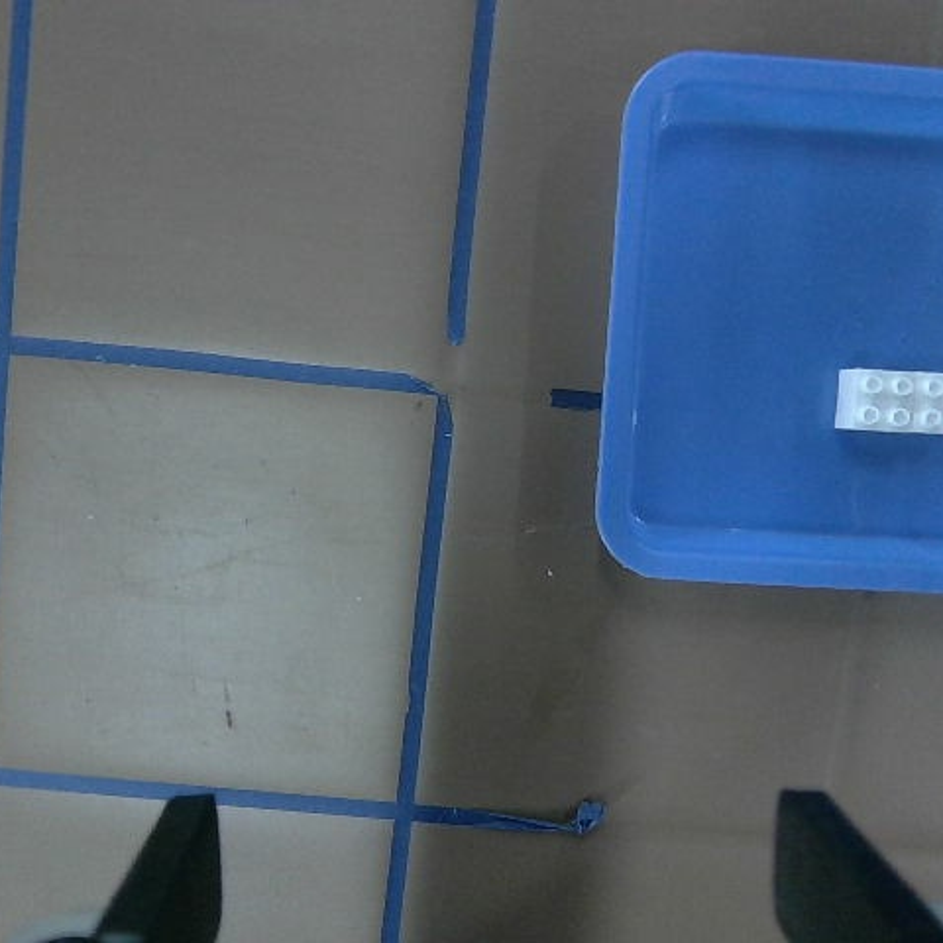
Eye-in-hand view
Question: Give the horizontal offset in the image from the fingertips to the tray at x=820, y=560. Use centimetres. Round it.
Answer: For the tray at x=820, y=560: 19 cm to the right.

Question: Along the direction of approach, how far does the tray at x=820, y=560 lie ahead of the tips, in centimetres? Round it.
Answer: 32 cm ahead.

